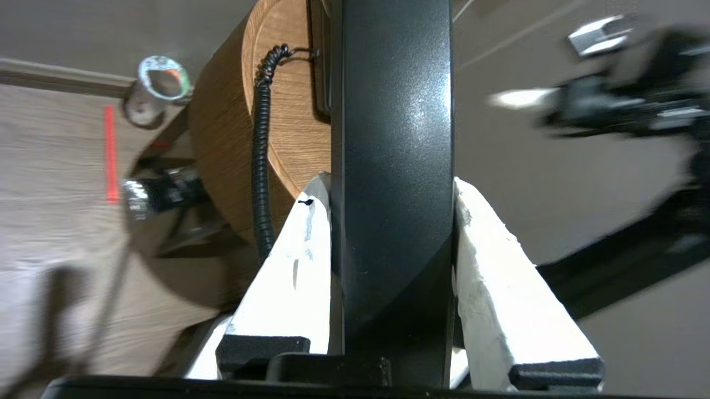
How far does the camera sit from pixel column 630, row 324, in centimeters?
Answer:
Pixel column 630, row 324 sits about 78.2 centimeters away.
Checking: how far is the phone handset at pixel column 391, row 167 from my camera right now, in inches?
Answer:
Close to 3.6 inches.
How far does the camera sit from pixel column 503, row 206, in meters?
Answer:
Somewhere near 1.037 meters.
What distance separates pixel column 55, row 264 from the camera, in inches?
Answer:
Its depth is about 27.1 inches.
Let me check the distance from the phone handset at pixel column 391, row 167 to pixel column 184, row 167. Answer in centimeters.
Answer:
It's about 93.7 centimeters.
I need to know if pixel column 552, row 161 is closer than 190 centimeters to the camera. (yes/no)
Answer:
Yes.
